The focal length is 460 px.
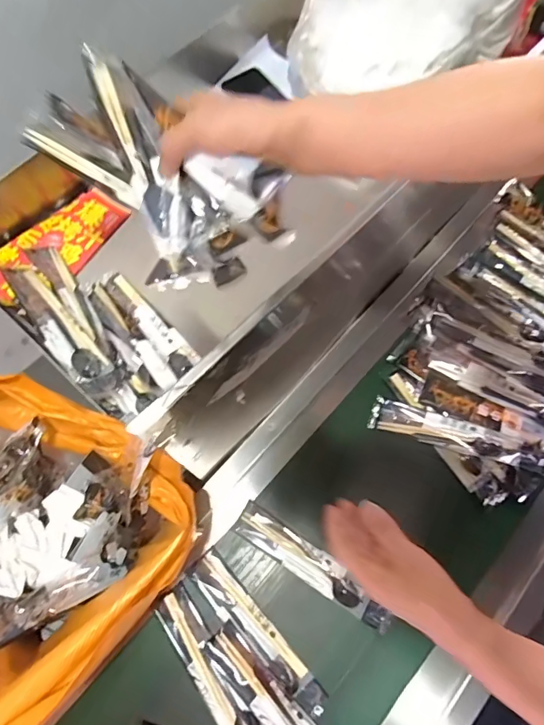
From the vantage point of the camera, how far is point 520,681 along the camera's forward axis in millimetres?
324

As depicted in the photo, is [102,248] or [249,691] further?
[102,248]

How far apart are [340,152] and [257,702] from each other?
0.63 meters

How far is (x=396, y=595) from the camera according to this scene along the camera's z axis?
14.42 inches

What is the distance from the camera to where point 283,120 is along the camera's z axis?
33.1cm

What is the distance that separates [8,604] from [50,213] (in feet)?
1.69

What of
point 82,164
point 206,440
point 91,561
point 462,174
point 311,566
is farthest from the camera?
point 206,440

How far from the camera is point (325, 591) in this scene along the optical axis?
0.61m

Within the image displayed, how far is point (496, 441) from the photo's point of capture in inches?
26.13

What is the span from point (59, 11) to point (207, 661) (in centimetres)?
132.0

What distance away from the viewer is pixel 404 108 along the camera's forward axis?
32.1 cm

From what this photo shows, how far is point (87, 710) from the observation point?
561mm

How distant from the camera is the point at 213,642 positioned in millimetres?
594

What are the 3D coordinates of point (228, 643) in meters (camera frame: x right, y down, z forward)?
(-0.057, 0.363, 0.593)

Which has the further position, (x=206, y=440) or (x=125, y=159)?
(x=206, y=440)

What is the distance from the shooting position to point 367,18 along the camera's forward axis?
647 millimetres

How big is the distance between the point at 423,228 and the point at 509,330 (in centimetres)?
23.3

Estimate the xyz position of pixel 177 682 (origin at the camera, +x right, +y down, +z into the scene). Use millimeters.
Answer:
(-120, 406, 582)

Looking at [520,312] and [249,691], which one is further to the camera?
[520,312]

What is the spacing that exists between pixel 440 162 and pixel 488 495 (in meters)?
0.50

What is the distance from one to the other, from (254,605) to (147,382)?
330 millimetres

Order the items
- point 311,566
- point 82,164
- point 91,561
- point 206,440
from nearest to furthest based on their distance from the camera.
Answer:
1. point 82,164
2. point 91,561
3. point 311,566
4. point 206,440

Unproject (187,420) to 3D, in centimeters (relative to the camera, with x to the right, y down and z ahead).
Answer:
(-12.5, 8.6, 68.2)
